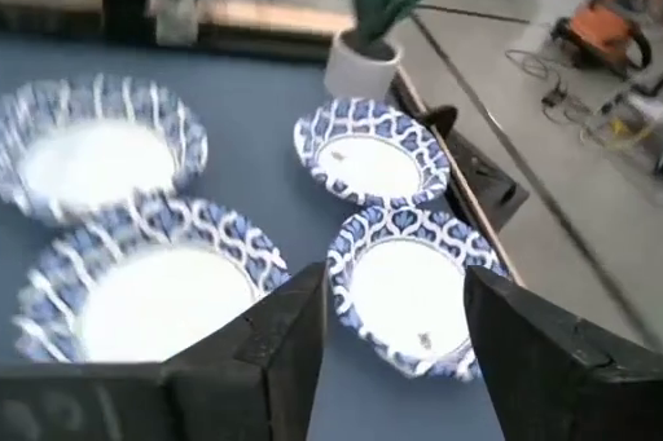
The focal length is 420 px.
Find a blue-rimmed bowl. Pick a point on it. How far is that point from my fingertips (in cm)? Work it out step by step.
Where the fingertips would meet: at (398, 281), depth ≈ 10.9 cm
Blue-rimmed bowl: at (369, 151), depth ≈ 56.8 cm
Forward = object depth − fingertip depth = 56.8 − 10.9 = 45.9 cm
Right of the fingertips ≈ 0.6 cm
Down from the fingertips ≈ -9.9 cm
Straight-line distance = √(forward² + right² + down²) = √(45.9² + 0.6² + (-9.9)²) = 47.0 cm
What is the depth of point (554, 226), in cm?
208.8
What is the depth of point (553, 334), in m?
0.066
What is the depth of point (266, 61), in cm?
67.2
